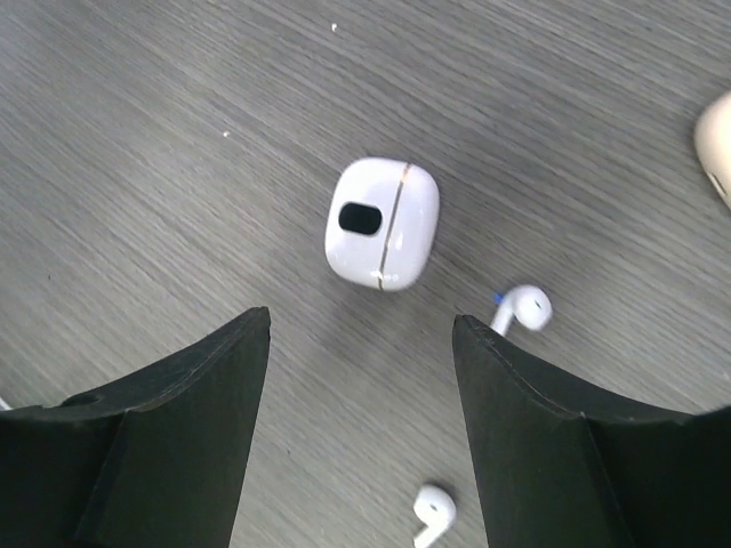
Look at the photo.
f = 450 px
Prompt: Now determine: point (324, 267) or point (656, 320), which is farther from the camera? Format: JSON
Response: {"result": "point (324, 267)"}

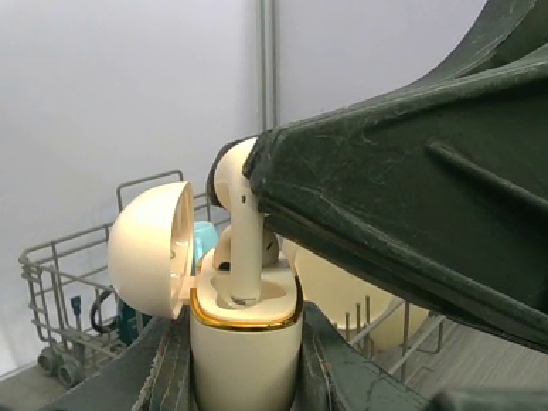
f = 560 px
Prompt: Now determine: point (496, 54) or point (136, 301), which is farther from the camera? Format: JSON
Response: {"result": "point (496, 54)"}

